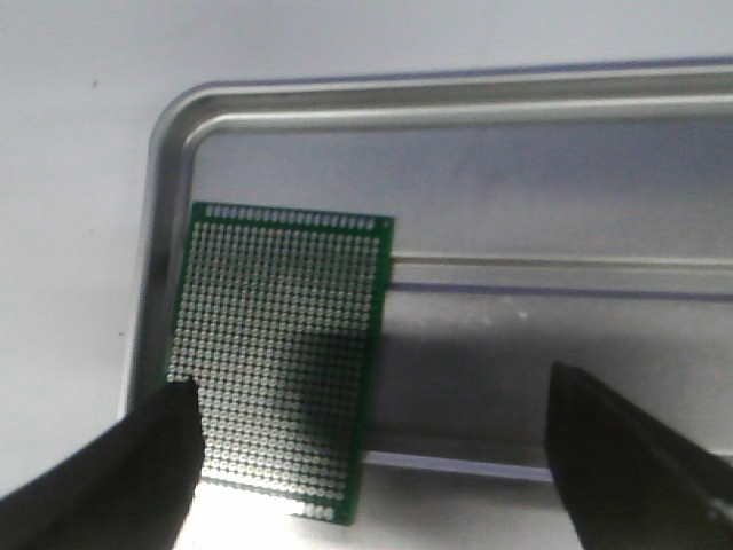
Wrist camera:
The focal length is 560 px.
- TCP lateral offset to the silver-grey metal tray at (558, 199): Right 4.8cm
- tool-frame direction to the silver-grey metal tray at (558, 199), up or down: Up
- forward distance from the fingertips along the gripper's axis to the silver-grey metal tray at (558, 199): 4.8cm
